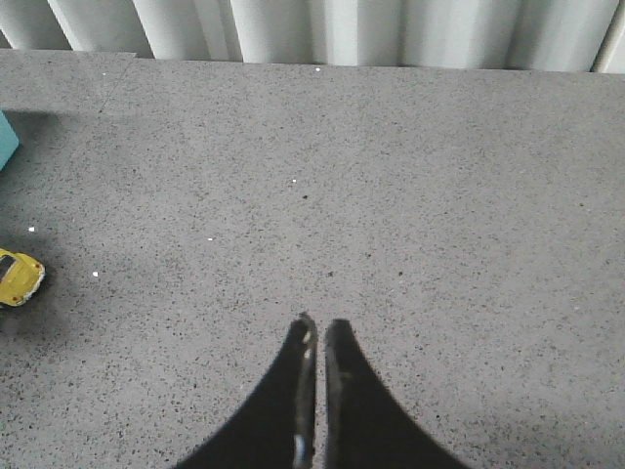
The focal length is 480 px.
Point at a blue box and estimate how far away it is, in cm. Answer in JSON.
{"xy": [10, 142], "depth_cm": 53.6}
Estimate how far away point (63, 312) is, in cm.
41.5
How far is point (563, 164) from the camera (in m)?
0.472
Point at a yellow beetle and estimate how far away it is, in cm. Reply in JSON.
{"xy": [22, 273], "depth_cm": 41.8}
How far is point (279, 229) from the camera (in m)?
0.453
